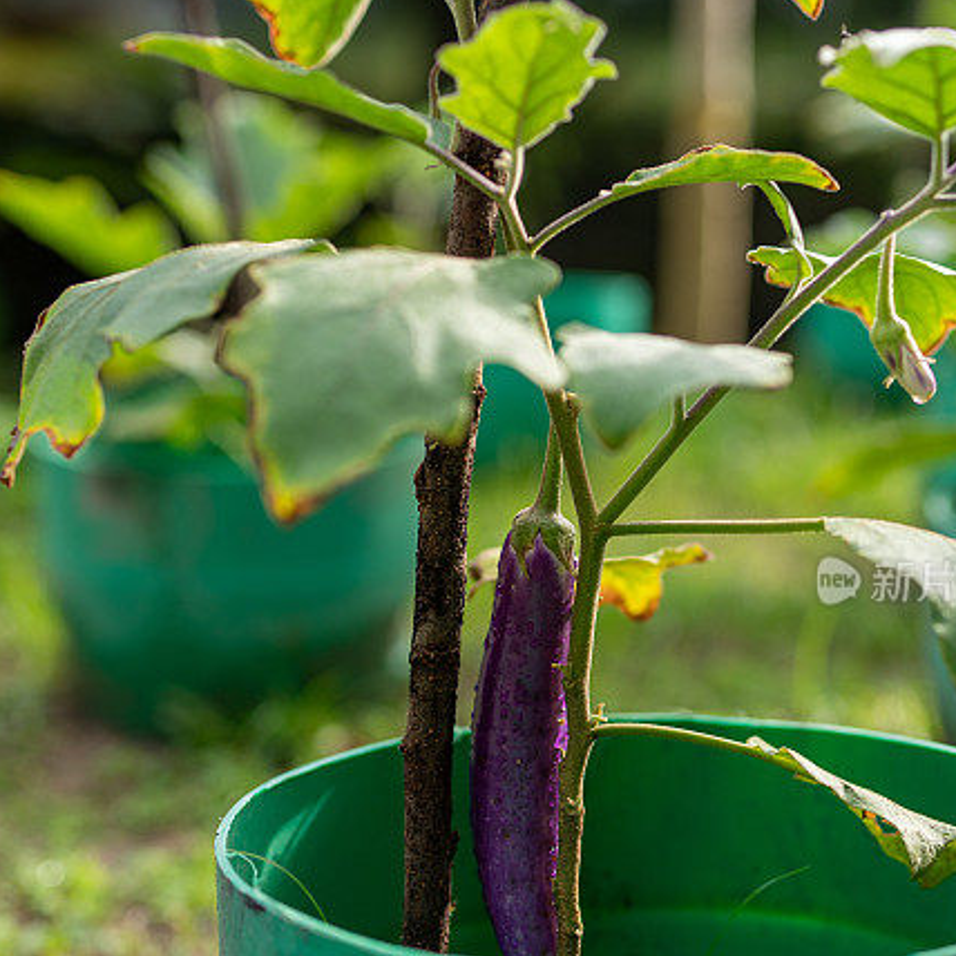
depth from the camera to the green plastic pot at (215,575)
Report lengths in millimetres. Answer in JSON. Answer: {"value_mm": 2041}
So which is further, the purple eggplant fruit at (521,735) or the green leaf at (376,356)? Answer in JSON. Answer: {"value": "purple eggplant fruit"}
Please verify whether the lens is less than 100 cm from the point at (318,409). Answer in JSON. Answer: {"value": true}
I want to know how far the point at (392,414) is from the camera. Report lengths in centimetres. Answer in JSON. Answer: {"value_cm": 84.6}
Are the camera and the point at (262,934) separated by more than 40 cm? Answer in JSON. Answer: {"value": true}
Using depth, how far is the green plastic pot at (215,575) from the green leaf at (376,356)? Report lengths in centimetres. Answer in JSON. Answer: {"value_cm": 120.5}
